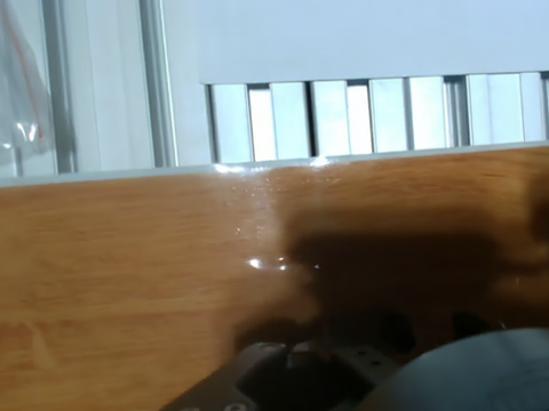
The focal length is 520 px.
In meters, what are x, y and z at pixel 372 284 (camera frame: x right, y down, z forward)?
(0.046, 0.037, 0.239)

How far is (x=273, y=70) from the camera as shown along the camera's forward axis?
0.242 m

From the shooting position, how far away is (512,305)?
236 mm

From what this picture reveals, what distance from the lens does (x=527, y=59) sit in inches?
9.27

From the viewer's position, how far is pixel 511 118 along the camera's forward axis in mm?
237

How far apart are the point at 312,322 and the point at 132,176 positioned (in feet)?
0.356

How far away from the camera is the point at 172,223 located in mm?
245

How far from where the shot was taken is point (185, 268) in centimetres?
24.4

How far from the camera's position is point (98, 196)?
24.6cm

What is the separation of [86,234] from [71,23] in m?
0.098

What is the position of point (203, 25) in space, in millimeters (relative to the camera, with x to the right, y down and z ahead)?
(-33, -83, 244)

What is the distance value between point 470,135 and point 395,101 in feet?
0.128

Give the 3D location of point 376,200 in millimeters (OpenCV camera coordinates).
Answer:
(48, -2, 239)

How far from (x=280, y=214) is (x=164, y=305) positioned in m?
0.069

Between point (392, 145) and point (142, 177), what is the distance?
118 millimetres

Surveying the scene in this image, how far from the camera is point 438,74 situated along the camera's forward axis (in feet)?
0.782

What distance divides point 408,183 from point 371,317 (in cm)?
6.6

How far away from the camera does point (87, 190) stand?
247 mm
